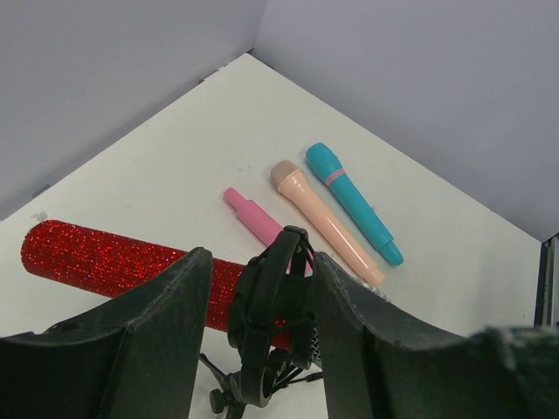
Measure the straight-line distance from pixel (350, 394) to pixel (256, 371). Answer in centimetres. 9.9cm.
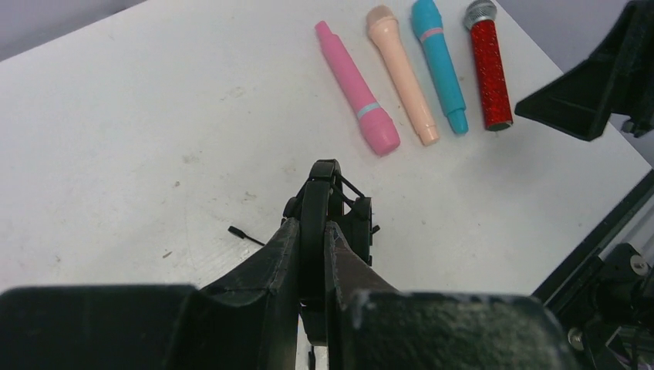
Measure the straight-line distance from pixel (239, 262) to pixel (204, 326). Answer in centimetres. 41.6cm.
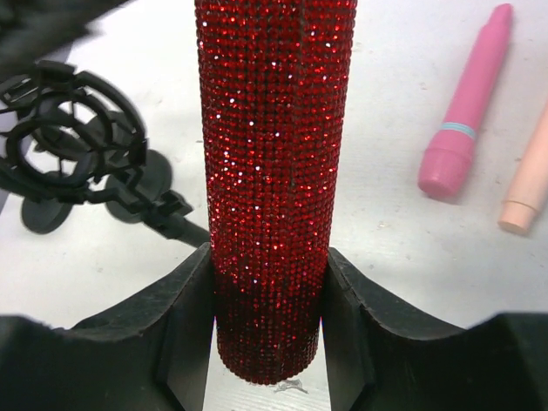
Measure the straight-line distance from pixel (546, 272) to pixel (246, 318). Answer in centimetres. 33.5cm.
